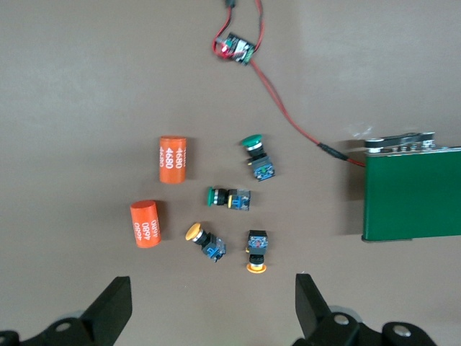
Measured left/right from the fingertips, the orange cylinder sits 15 centimeters left.
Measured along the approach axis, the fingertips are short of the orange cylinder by 35 centimeters.
